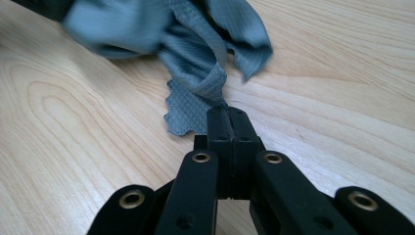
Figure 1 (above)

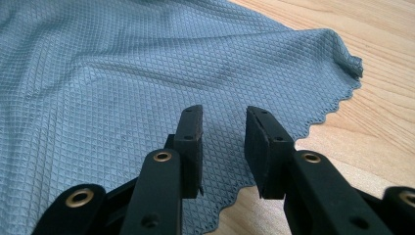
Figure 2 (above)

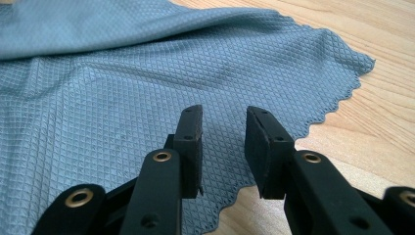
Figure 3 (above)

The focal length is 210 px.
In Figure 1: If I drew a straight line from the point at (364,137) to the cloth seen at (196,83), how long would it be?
9.3 cm
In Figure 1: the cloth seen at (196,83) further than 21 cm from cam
No
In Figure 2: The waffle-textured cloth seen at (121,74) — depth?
13.4 cm
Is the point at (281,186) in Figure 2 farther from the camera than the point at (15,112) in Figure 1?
No
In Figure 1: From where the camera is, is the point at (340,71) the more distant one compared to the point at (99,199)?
Yes
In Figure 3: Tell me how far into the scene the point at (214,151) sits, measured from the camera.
10.9 cm
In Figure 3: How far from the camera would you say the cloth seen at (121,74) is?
13.2 cm
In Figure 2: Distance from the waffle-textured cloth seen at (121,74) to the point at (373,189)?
15.0 cm
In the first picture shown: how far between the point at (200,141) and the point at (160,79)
7.4 cm
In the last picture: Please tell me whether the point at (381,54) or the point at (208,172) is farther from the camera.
The point at (381,54)
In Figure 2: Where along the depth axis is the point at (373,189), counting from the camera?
10.1 cm
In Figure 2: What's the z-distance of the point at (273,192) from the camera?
7.4 cm
